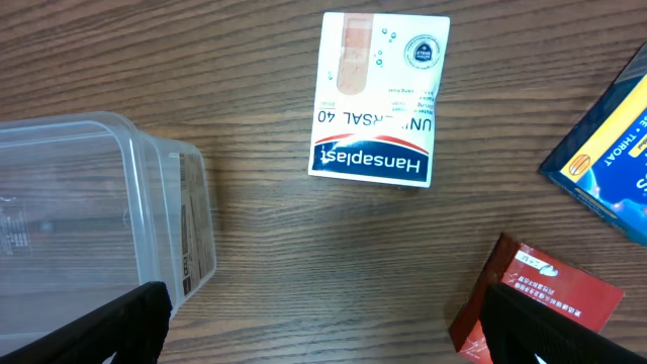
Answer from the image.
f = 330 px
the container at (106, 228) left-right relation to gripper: Left.
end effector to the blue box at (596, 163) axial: 4.6 inches.
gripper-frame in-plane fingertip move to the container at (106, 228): Left 7.2 inches; down 3.2 inches.
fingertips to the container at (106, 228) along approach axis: 6.4 inches.
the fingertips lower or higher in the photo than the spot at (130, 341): Higher.
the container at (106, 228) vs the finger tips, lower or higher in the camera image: Higher.
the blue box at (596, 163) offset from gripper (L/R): Right 6.7 inches.
